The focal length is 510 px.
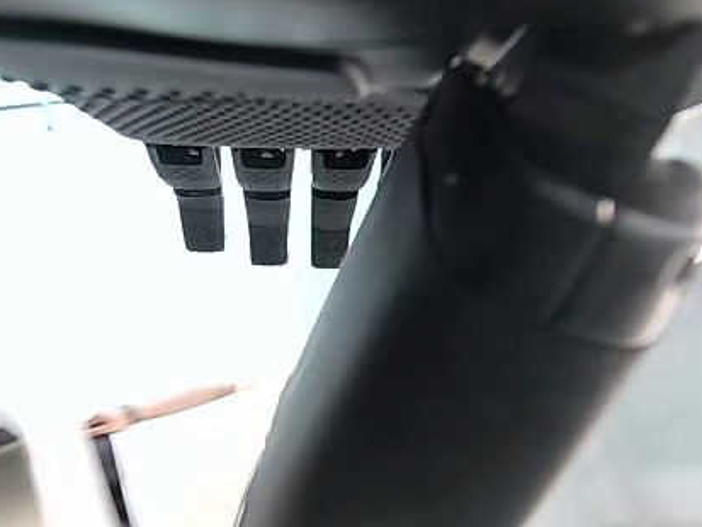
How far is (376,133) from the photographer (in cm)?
8.6

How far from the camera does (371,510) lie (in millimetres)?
63

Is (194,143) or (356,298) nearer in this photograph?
(356,298)

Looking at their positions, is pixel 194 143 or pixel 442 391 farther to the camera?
pixel 194 143

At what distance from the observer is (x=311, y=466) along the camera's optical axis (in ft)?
0.208

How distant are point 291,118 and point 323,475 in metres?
0.053

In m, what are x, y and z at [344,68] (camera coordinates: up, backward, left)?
(0.020, -0.053, 0.001)

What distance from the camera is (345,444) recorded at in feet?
0.199

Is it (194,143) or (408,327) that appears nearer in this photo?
(408,327)

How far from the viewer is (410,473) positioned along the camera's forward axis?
0.060 metres

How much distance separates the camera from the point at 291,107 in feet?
0.250

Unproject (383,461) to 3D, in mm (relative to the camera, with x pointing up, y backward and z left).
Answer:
(-24, -60, -4)

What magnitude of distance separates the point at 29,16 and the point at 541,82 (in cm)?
4.7

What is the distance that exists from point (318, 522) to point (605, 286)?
0.045 meters

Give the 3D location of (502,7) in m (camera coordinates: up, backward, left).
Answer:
(0.021, -0.045, -0.013)

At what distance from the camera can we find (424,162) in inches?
2.11

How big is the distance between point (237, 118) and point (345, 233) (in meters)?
0.068

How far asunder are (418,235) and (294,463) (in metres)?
0.035

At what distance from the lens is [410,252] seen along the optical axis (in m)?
0.055

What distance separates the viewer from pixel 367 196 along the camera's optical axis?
13.2 cm

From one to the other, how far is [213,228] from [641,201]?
0.430 ft
